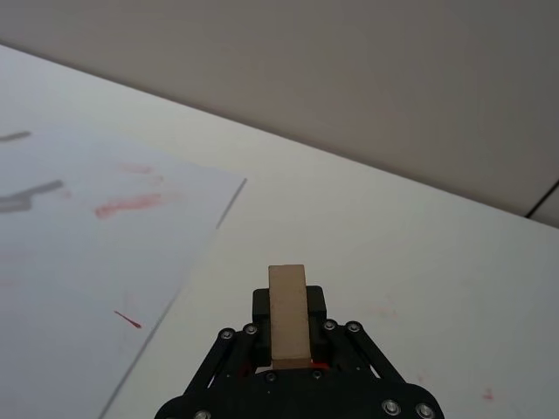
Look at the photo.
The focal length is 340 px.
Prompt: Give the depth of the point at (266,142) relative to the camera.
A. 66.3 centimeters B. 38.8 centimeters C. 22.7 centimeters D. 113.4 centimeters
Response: B

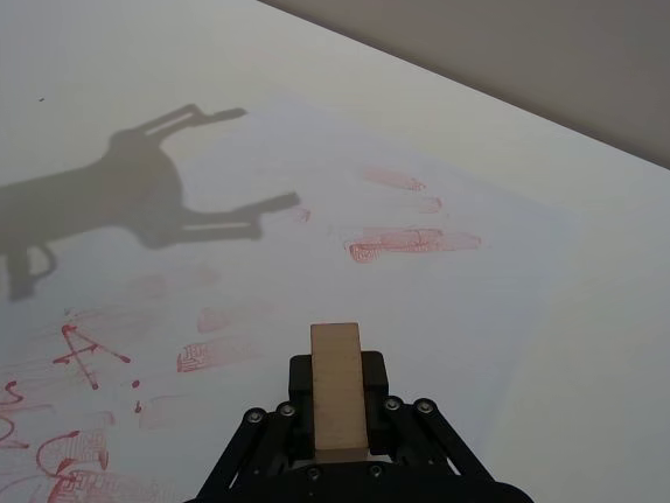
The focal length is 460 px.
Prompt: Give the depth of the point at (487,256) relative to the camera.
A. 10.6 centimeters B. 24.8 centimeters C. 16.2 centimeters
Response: B

